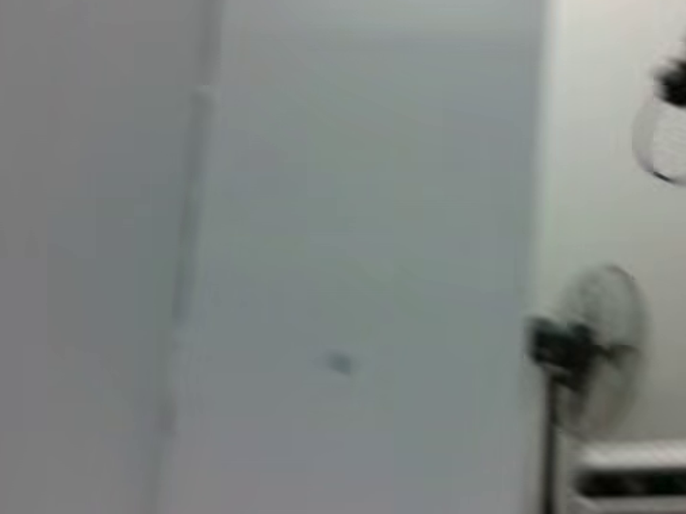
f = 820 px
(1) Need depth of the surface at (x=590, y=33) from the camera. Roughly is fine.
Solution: Approx. 227 cm
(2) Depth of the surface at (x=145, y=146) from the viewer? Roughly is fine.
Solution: Approx. 85 cm
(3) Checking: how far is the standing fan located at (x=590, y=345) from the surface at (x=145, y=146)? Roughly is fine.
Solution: Approx. 166 cm
